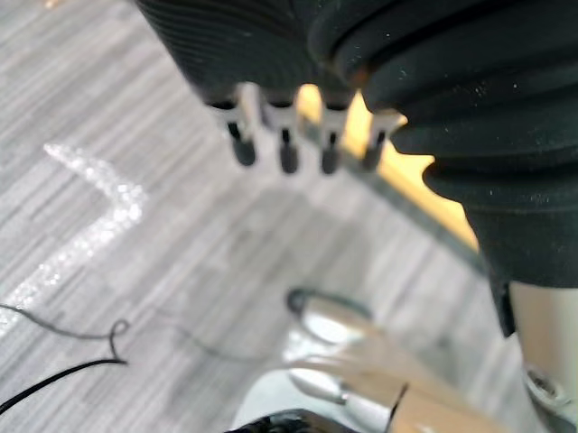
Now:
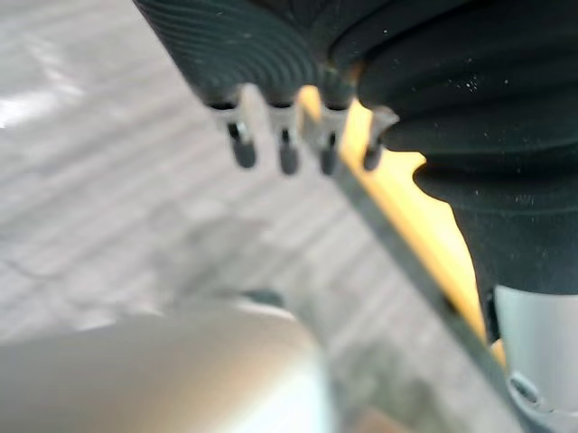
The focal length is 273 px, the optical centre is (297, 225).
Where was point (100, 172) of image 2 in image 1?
[181, 284]
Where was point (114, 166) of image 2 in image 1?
[191, 274]
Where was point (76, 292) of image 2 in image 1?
[193, 416]
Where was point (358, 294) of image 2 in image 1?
[479, 349]
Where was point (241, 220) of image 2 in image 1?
[326, 295]
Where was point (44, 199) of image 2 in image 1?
[141, 328]
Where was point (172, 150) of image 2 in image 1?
[239, 238]
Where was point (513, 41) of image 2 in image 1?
on the gripper
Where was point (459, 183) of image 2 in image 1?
on the gripper
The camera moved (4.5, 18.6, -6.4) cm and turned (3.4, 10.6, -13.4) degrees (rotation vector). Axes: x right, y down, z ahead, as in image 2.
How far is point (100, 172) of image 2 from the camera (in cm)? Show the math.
Same point in image 1: (181, 284)
Lens distortion: small
Without the rotation = (181, 284) rotated by (-3.4, -10.6, 13.4) degrees = (99, 270)
Shift in y = 270 - 172 = 98 px
Pixels from centre = 270 - 225 = 45 px
Depth = (focal length * move down - pixels from centre * move ahead) / shift = (273 * 18.6 - 45 * (-6.4)) / 98 = (5077.8 - (-288)) / 98 = 5365.8 / 98 = 54.8 cm
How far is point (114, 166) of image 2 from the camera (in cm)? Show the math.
Same point in image 1: (191, 274)
Lens distortion: small
Without the rotation = (191, 274) rotated by (-3.4, -10.6, 13.4) degrees = (115, 261)
Shift in y = 261 - 166 = 95 px
Pixels from centre = 261 - 225 = 36 px
Depth = (focal length * move down - pixels from centre * move ahead) / shift = (273 * 18.6 - 36 * (-6.4)) / 95 = (5077.8 - (-230.4)) / 95 = 5308.2 / 95 = 55.9 cm
